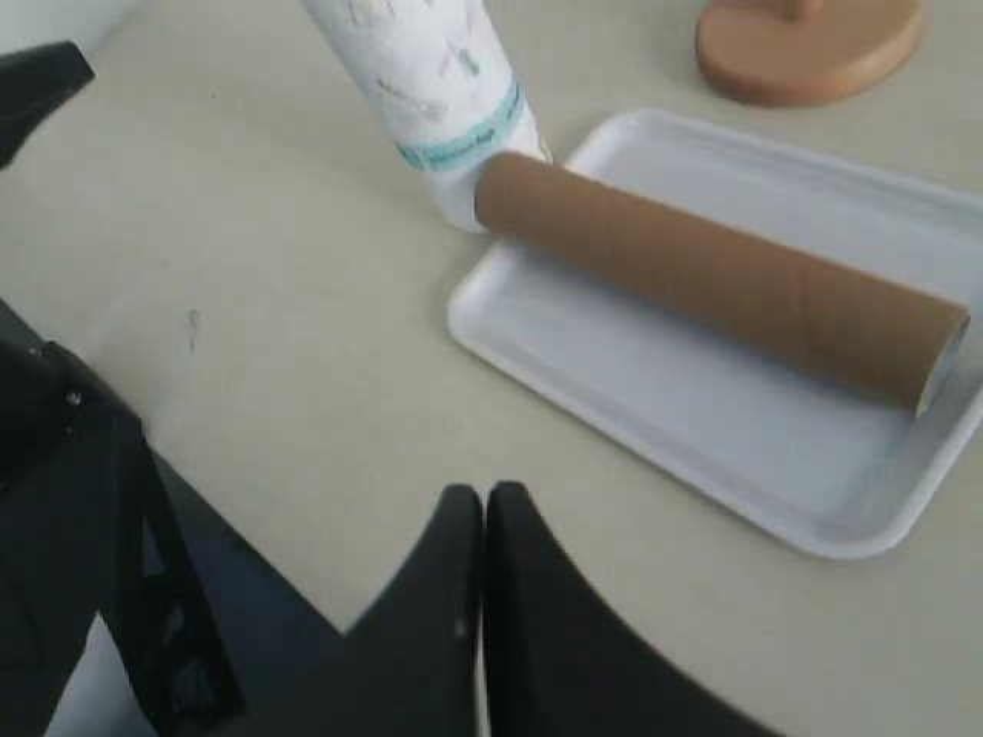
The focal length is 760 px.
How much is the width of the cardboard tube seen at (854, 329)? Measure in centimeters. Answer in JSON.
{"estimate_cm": 4.6}
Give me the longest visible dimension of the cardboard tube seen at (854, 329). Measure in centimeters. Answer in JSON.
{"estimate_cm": 25.8}
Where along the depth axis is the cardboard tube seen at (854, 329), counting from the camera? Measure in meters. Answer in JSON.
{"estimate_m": 0.315}
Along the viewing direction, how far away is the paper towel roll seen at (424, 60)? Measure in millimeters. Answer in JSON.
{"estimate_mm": 386}
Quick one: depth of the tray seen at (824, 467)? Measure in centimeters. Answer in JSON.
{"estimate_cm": 33.9}
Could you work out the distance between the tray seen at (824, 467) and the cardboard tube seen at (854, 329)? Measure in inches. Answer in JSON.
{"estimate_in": 2.6}
